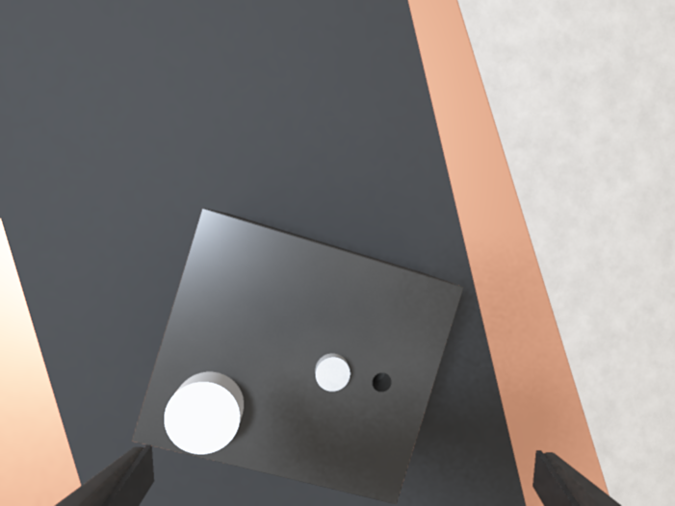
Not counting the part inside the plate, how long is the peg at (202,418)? 1.5 cm
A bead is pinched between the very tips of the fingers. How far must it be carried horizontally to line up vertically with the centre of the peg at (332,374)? 0.5 cm
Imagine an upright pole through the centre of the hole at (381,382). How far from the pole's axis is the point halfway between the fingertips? 3.1 cm
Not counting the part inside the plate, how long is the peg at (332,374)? 0.7 cm
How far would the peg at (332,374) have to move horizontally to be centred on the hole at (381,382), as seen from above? 2.7 cm
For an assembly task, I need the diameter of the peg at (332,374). 1.7 cm
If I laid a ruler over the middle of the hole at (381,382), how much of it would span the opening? 1.0 cm
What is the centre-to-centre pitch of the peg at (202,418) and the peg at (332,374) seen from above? 6.3 cm
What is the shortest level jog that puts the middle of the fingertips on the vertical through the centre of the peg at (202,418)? 6.1 cm
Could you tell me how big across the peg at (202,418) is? 3.4 cm
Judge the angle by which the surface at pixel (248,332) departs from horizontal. 0°
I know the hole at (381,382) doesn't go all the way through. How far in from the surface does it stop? 1.7 cm
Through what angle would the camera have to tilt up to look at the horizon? 84°
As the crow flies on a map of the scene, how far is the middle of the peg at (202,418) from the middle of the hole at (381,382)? 8.8 cm
